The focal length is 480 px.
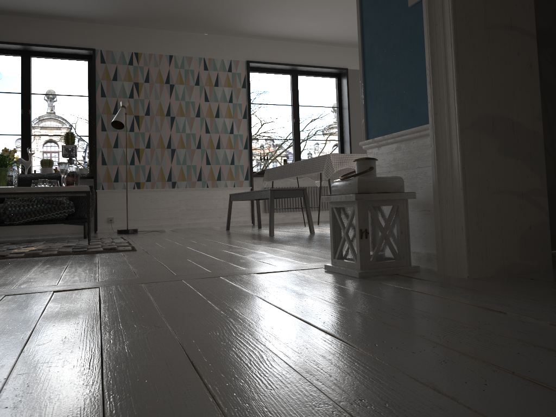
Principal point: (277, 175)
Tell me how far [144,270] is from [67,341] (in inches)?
49.3

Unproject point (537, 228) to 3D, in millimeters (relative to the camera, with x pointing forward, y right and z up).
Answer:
(1875, 1012, -208)

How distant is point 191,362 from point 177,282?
100cm

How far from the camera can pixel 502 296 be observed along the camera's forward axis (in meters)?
1.40

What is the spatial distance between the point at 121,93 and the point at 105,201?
157 centimetres

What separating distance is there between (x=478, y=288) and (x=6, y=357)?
52.3 inches

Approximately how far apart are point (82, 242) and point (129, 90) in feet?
10.8

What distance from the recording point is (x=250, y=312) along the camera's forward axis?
4.32 feet

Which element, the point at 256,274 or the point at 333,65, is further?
the point at 333,65

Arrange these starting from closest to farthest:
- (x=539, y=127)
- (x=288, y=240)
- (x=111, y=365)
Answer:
(x=111, y=365) < (x=539, y=127) < (x=288, y=240)

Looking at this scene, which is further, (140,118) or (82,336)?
(140,118)

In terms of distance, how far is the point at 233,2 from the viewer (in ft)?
21.0

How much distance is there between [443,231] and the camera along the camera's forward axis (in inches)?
72.4

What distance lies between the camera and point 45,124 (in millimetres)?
34840

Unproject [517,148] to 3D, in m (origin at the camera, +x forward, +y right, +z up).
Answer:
(1.87, 0.93, 0.11)

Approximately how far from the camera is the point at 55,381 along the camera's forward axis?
0.82 metres

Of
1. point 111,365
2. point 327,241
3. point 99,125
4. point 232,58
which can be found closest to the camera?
point 111,365

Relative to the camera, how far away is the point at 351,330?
1086mm

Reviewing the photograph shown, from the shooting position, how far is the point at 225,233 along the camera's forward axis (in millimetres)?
5429

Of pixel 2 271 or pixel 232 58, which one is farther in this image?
pixel 232 58

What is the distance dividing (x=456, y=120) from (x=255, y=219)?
6.24m

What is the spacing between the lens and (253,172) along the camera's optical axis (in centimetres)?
782

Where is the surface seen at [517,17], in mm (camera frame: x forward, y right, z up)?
(1918, 957, 631)
